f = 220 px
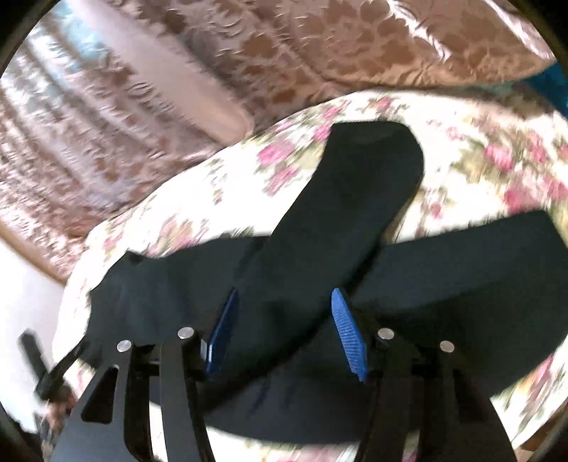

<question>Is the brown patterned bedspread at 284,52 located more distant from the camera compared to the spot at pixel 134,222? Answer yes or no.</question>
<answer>No</answer>
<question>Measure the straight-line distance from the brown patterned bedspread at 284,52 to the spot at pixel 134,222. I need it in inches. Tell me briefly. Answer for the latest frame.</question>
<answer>About 20 inches, straight-line.</answer>
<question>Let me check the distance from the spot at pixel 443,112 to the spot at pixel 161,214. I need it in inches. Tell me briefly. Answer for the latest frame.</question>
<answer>Around 21 inches, point to point.</answer>
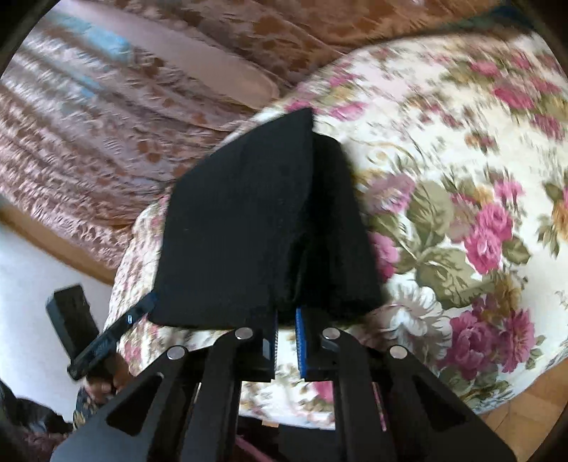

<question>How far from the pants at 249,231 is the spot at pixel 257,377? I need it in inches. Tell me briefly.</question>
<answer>Estimated: 5 inches.</answer>
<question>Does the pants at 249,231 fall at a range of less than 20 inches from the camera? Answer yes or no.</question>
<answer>Yes</answer>
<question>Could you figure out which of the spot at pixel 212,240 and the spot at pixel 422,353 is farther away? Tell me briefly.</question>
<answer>It's the spot at pixel 212,240.</answer>
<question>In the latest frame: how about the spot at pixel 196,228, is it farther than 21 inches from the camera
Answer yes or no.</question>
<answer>No</answer>
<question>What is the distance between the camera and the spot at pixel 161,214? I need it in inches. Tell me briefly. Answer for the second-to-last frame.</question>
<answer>It's about 16 inches away.</answer>
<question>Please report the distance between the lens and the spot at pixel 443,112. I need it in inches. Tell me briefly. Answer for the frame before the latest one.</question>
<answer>The depth is 9 inches.</answer>
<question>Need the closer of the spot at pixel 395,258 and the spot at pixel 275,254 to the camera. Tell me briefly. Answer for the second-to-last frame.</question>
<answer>The spot at pixel 395,258 is closest.</answer>
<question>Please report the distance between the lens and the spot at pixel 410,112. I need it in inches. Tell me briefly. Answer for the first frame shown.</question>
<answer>Depth: 10 inches.</answer>
